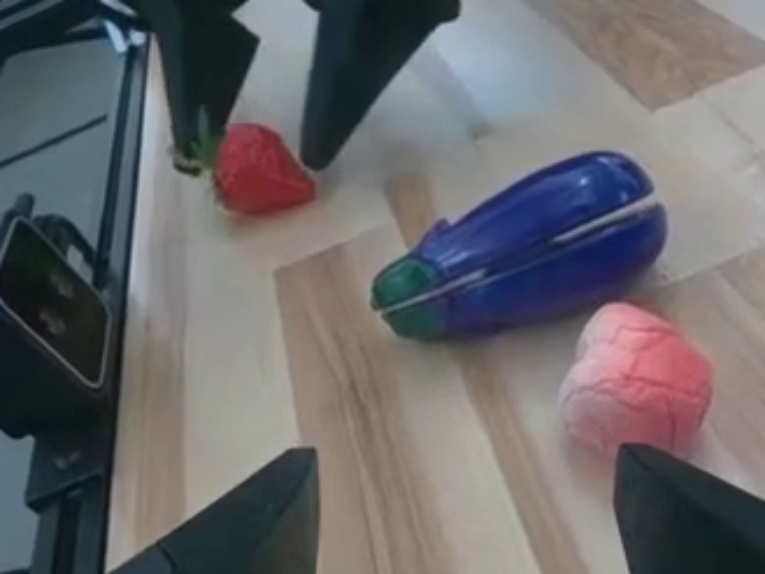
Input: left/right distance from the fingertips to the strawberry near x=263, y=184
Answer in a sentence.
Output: The left-right offset of the strawberry near x=263, y=184 with respect to the end effector is 2.2 inches to the left.
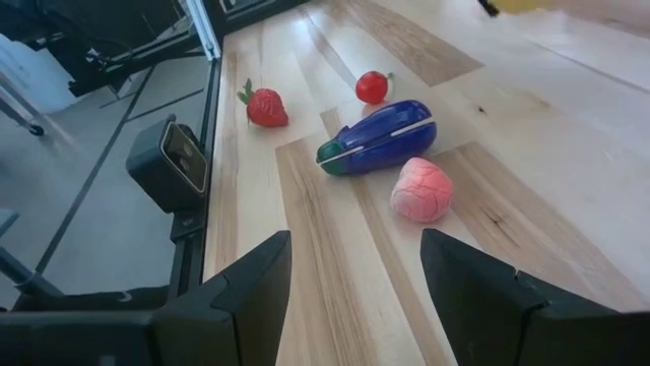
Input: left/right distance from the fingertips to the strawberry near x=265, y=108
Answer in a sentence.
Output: The left-right offset of the strawberry near x=265, y=108 with respect to the end effector is 2.4 inches to the left.
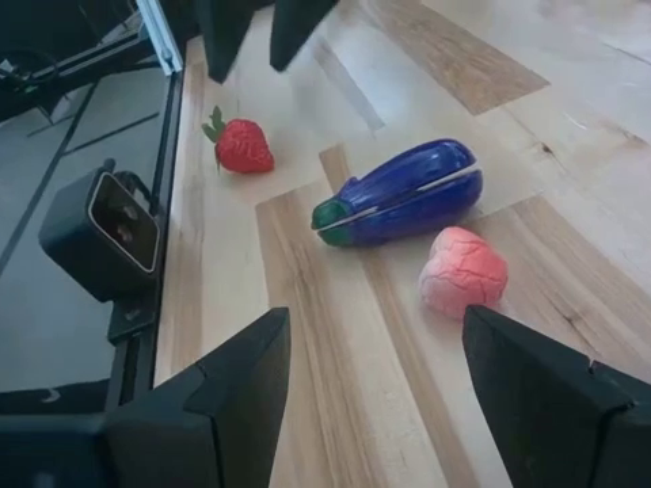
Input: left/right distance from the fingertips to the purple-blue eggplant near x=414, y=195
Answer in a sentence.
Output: The left-right offset of the purple-blue eggplant near x=414, y=195 with respect to the end effector is 0.8 inches to the right.
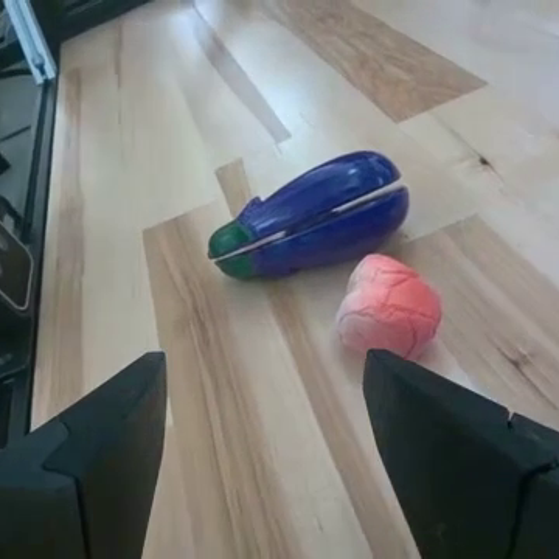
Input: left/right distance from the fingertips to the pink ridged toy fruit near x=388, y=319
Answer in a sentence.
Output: The left-right offset of the pink ridged toy fruit near x=388, y=319 with respect to the end effector is 1.4 inches to the right.
